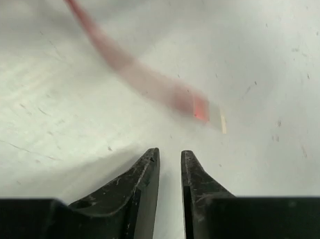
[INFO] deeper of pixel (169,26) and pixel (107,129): pixel (169,26)
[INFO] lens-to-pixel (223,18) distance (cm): 22.6
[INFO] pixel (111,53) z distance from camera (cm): 15.6
